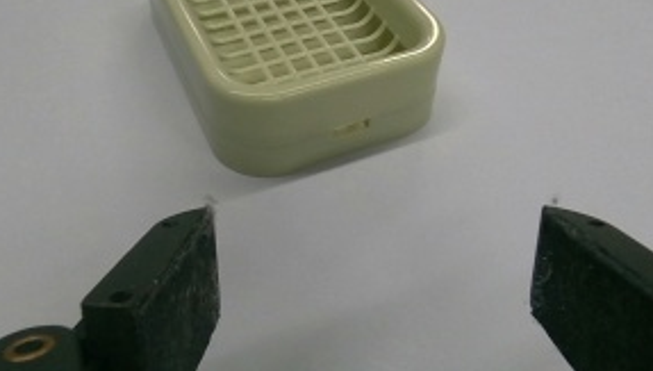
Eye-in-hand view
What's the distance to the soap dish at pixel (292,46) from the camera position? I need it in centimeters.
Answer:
It's roughly 18.9 centimeters from the lens.
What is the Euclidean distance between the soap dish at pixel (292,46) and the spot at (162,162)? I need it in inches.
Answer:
Estimated: 2.6 inches.
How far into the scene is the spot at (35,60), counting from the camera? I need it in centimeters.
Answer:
That's 20.2 centimeters.
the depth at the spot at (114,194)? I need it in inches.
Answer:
Roughly 6.4 inches from the viewpoint.
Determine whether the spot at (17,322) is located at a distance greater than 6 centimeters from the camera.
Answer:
yes
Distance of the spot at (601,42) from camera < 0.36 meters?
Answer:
yes
